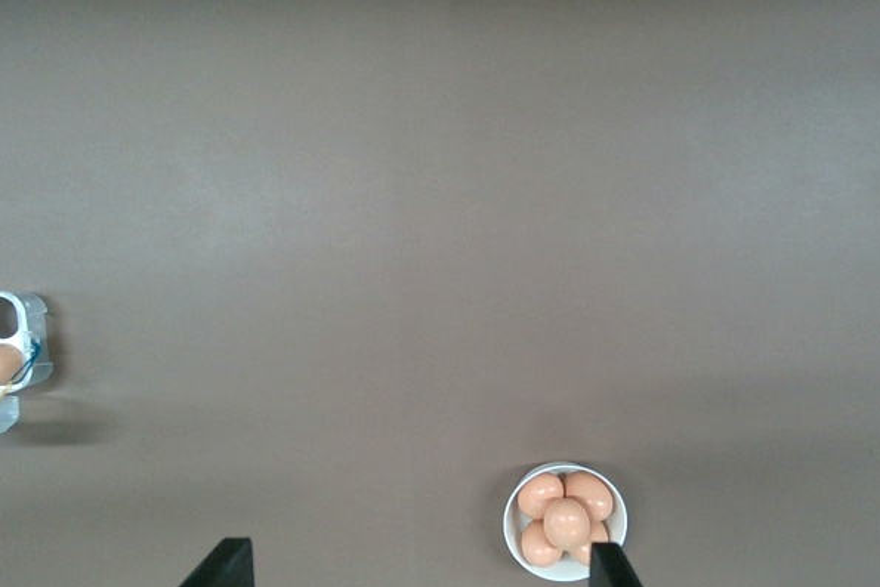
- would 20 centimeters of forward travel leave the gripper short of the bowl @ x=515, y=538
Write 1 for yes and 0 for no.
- 1
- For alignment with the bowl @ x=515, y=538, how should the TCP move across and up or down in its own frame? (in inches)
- Move 2.5 inches right and 6.9 inches down.
